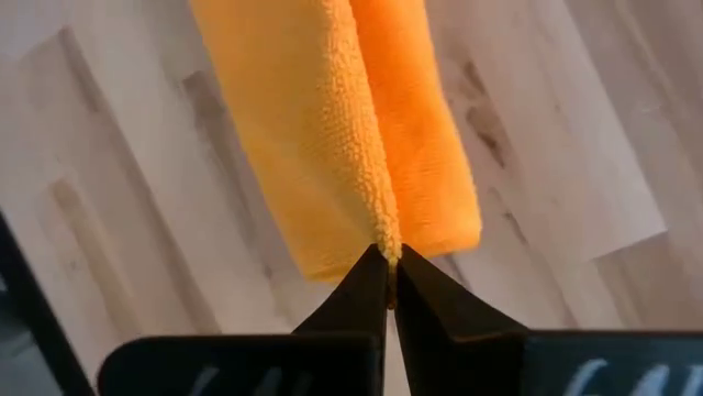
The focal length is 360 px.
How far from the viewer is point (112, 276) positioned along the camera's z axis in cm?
20.0

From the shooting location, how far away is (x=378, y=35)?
14.4 cm

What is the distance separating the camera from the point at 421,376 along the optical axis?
0.07 m

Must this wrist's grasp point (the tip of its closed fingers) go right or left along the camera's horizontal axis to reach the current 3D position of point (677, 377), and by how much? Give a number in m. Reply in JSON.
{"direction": "right", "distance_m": 0.022}

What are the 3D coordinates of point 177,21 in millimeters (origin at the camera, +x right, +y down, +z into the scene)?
(-91, -90, 177)

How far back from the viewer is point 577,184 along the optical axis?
15.7 centimetres

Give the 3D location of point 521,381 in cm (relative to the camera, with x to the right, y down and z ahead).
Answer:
(1.7, 1.9, 3.6)

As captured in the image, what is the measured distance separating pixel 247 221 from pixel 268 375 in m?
0.15

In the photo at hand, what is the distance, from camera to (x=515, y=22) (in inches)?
6.05

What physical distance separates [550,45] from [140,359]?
0.18 meters

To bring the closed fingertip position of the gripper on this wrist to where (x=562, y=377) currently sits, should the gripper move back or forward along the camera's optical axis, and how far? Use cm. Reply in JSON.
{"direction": "back", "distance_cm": 7.3}

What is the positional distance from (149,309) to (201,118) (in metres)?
0.11

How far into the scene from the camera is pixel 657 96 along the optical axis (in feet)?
0.49

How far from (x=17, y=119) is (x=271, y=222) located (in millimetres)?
160

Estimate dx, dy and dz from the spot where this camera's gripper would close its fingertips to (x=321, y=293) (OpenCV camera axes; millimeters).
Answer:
(-29, 29, 72)

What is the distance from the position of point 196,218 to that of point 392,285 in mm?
138

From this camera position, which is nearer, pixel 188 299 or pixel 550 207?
pixel 550 207

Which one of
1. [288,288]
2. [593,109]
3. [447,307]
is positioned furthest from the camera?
[288,288]

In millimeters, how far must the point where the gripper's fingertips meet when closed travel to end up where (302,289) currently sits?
88

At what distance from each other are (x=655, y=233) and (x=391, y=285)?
0.458 ft

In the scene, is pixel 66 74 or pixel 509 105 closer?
pixel 509 105

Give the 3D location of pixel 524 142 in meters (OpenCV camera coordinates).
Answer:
(0.075, -0.026, 0.159)

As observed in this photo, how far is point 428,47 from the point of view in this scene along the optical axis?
0.492 feet

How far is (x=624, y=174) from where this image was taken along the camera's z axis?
154mm

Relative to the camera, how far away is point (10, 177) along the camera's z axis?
20.3 cm

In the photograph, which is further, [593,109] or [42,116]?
[42,116]

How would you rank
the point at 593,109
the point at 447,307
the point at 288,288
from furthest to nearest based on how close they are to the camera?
the point at 288,288 > the point at 593,109 > the point at 447,307
